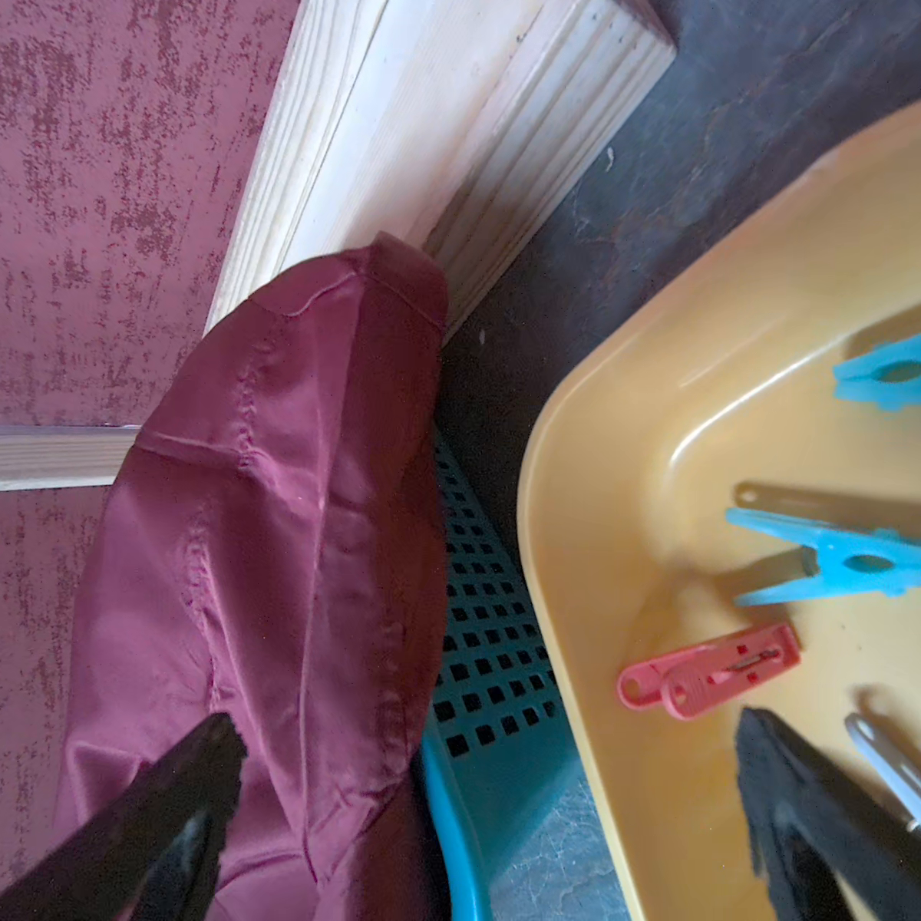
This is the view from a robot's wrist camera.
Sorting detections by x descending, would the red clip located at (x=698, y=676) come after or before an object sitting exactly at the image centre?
before
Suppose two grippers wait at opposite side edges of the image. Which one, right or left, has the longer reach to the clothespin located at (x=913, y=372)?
left
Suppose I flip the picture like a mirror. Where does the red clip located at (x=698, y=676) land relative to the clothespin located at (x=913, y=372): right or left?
right
